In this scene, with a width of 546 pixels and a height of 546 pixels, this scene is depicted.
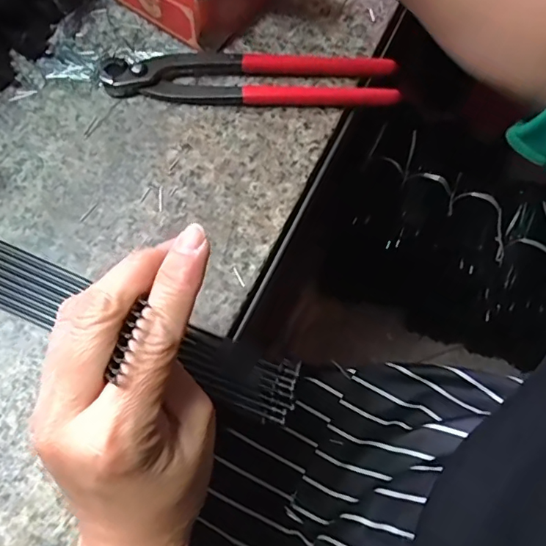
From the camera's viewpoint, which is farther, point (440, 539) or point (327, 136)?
point (327, 136)

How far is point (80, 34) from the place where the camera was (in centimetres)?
35.7

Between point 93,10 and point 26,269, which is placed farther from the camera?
point 93,10

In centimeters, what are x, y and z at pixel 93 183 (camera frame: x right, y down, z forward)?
(-11.3, -5.6, 31.8)

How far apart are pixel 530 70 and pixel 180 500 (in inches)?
11.36

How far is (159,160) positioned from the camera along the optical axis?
0.328m

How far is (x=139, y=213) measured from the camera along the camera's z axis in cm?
31.4

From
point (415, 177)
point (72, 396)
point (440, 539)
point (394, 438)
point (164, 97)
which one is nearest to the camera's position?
point (72, 396)

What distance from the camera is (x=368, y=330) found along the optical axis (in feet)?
3.622

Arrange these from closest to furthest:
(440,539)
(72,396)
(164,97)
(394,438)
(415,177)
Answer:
(72,396), (440,539), (164,97), (394,438), (415,177)

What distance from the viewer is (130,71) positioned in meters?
0.331

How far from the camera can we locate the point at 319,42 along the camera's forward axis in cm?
36.6

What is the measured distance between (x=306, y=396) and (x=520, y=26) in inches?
12.53

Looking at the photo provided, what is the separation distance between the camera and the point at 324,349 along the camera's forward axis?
1089 millimetres

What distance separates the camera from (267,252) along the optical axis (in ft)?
1.015

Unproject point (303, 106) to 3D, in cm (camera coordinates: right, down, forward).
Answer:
(2.1, -11.4, 34.4)

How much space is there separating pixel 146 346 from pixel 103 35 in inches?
11.00

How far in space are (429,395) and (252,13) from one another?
33.9cm

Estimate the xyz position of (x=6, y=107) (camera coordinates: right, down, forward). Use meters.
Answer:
(-0.175, -0.109, 0.334)

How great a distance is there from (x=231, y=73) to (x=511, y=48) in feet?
0.573

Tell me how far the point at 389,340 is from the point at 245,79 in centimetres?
85.4

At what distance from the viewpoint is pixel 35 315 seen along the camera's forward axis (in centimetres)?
28.8

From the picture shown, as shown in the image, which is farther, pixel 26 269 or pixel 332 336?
pixel 332 336
